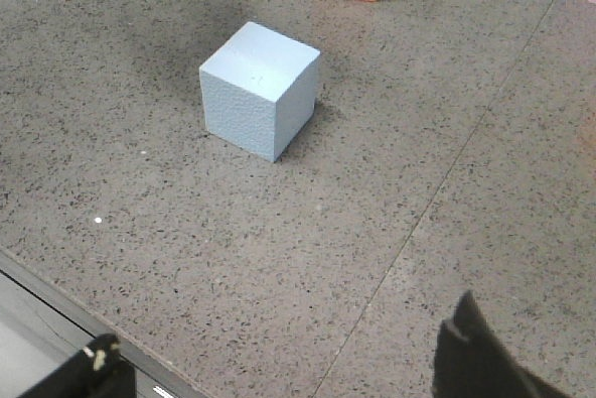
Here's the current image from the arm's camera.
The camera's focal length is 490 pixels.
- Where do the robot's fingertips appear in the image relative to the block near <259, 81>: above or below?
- The robot's fingertips appear below the block near <259, 81> in the image.
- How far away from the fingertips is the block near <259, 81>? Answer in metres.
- Estimated at 0.240 metres.
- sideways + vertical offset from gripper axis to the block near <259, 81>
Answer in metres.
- Move 0.012 metres left and 0.048 metres up.
